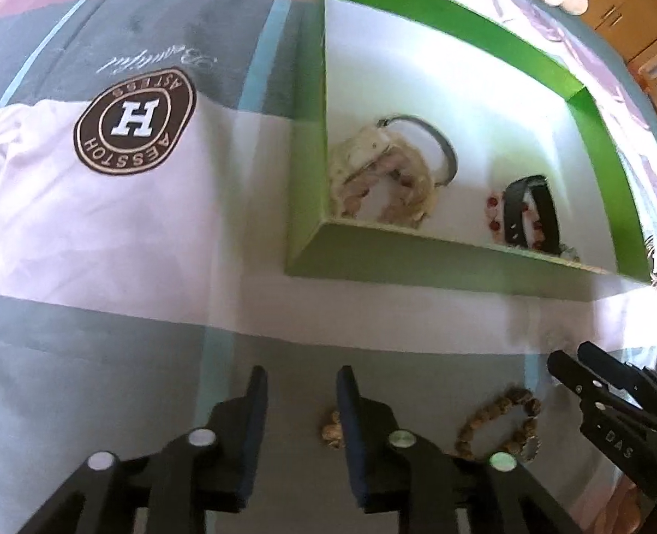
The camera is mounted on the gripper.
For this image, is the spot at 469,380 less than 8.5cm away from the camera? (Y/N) N
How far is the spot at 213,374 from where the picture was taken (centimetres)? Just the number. 14.3
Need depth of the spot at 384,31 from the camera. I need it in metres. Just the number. 0.215
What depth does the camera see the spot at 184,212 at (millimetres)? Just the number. 157
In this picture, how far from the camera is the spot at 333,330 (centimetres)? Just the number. 16.5
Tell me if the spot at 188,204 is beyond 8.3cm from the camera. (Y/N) Y
